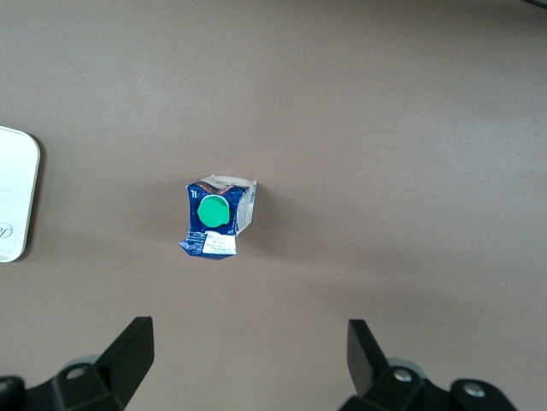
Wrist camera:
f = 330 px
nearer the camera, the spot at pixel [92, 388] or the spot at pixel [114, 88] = the spot at pixel [92, 388]
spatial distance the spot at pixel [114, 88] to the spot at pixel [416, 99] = 18.7 in
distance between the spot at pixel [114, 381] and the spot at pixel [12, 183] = 22.1 in
